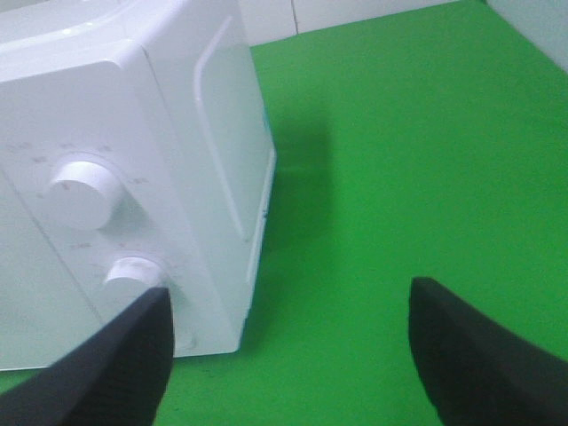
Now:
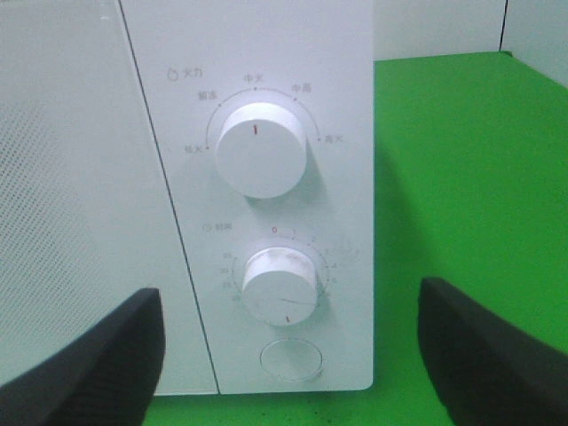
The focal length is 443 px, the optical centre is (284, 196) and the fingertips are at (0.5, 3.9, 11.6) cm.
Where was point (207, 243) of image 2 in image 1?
[77, 257]
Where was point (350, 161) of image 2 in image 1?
[157, 194]
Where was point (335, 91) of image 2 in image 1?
[129, 149]
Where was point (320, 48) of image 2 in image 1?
[106, 122]
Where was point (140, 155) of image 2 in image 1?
[10, 202]
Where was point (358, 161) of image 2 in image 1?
[164, 194]
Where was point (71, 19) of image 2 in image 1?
out of view
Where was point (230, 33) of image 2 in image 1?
[40, 118]
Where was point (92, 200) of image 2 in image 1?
out of view
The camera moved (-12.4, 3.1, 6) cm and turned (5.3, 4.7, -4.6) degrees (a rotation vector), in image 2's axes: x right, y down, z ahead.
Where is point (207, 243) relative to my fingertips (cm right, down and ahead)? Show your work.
Same point in image 1: (77, 257)
Lens distortion: small
With the camera's turn undone = (77, 257) rotated by (-5.3, -4.7, 4.6) degrees = (21, 284)
Disparity in x = 21 - 207 = -186 px
Pixels from centre = 21 - 284 = -263 px
Depth = (focal length * move right - pixels from centre * move ahead) / disparity = (443 * (-12.4) - (-263) * 6) / (-186) = (-5493.2 - (-1578)) / (-186) = -3915.2 / (-186) = 21.0 cm
Right of the camera = (x - centre x) * depth / focal length = (207 - 284) * 21.0 / 443 = -3.7 cm
Down from the camera = (y - centre y) * depth / focal length = (243 - 196) * 21.0 / 443 = 2.2 cm
Offset = (right, down, depth) - fingertips = (-3.7, 2.2, 21.0) - (0.5, 3.9, 11.6) = (-4.2, -1.7, 9.4) cm
Between the fingers? no
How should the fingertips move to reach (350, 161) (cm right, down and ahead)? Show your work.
Same point in image 1: (157, 194)
Lens distortion: small
With the camera's turn undone = (157, 194) rotated by (-5.3, -4.7, 4.6) degrees = (115, 224)
Disparity in x = 115 - 350 = -235 px
Pixels from centre = 115 - 284 = -169 px
Depth = (focal length * move right - pixels from centre * move ahead) / disparity = (443 * (-12.4) - (-169) * 6) / (-235) = (-5493.2 - (-1014)) / (-235) = -4479.2 / (-235) = 19.1 cm
Right of the camera = (x - centre x) * depth / focal length = (350 - 284) * 19.1 / 443 = 2.8 cm
Down from the camera = (y - centre y) * depth / focal length = (161 - 196) * 19.1 / 443 = -1.5 cm
Offset = (right, down, depth) - fingertips = (2.8, -1.5, 19.1) - (0.5, 3.9, 11.6) = (2.3, -5.4, 7.5) cm
Between the fingers? no
